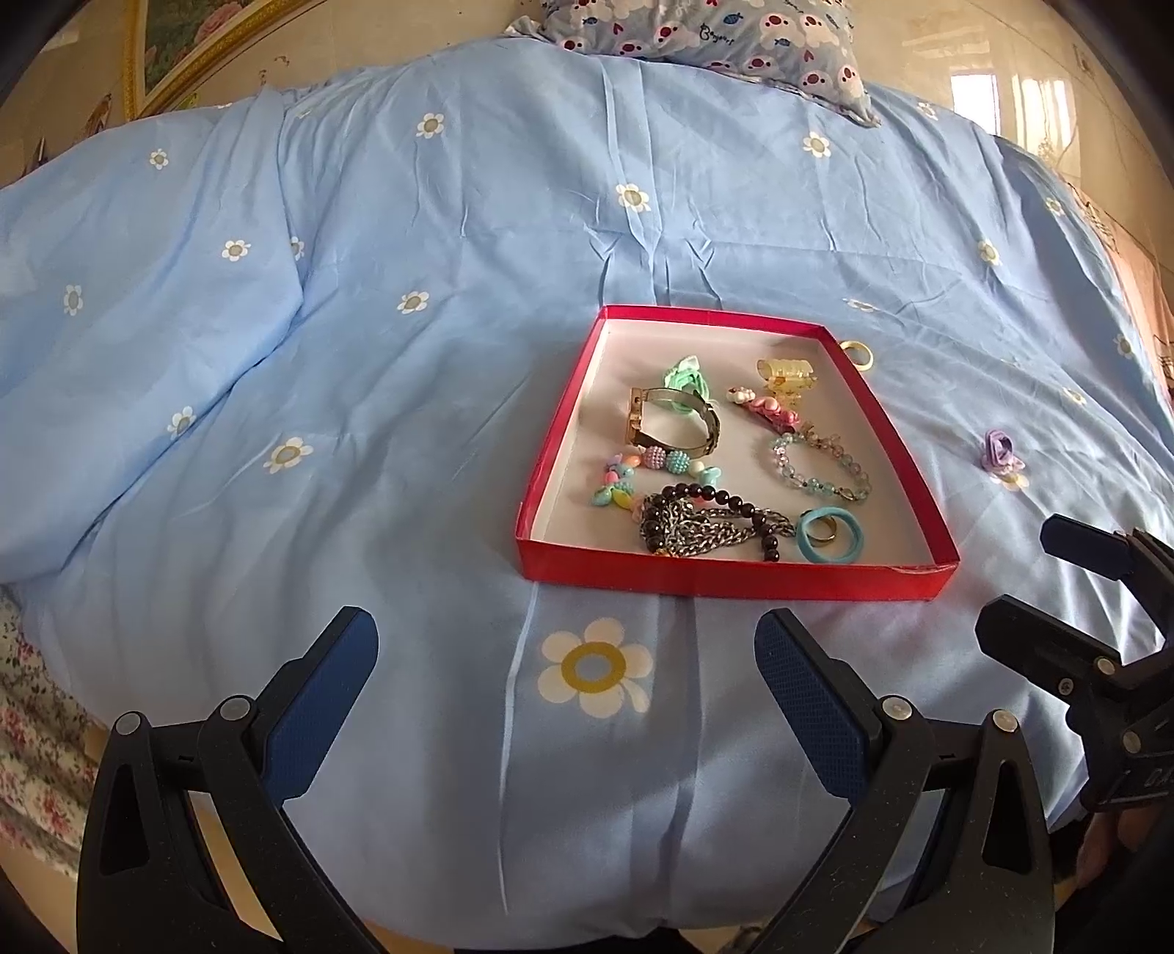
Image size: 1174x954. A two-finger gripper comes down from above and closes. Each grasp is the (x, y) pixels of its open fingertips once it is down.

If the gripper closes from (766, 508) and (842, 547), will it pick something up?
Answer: Yes

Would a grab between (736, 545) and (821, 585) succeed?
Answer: No

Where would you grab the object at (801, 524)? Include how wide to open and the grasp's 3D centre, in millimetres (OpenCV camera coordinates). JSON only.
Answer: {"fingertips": [[784, 503], [849, 569]], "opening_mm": 53, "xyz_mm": [126, 26, 203]}

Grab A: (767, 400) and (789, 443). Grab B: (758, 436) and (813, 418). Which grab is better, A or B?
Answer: B

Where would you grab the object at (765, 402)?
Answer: [[729, 409], [815, 426]]

